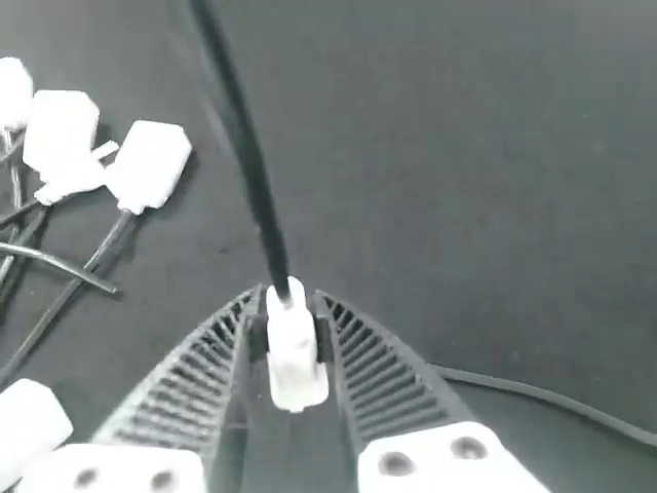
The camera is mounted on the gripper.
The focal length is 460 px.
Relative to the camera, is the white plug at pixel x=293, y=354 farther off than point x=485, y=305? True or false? False
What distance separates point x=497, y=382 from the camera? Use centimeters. About 22 cm
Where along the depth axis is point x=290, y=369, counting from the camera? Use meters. About 0.12 m
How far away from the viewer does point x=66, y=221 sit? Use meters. About 0.27 m
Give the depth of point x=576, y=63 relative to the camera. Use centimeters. About 31 cm
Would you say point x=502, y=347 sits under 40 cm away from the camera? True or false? True
